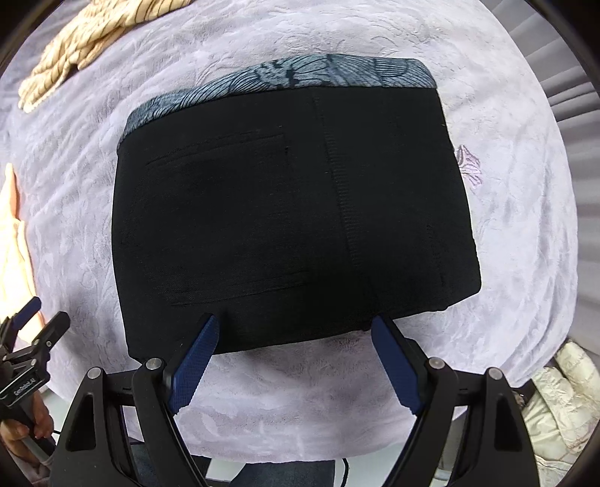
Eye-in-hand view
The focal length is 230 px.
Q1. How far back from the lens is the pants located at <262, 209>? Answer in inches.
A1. 5.2 inches

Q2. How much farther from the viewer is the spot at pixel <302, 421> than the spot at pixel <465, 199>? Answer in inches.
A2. 2.0 inches

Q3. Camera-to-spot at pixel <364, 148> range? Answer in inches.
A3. 5.1 inches

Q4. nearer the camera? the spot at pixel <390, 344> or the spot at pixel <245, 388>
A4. The spot at pixel <390, 344>

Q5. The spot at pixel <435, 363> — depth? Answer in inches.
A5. 2.7 inches

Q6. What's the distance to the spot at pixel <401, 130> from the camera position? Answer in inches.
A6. 5.1 inches

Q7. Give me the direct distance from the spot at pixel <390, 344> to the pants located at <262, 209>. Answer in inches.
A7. 3.9 inches

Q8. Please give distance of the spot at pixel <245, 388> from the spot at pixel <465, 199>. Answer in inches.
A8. 9.6 inches

